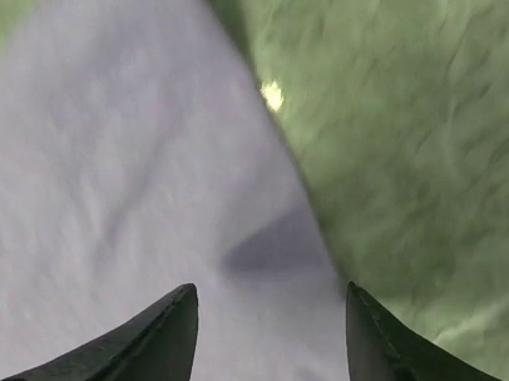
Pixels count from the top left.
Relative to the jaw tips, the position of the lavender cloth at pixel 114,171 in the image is higher.
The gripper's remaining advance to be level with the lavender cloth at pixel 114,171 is 37 millimeters.
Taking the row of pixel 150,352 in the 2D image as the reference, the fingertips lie above it.
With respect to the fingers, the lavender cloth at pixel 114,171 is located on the left.
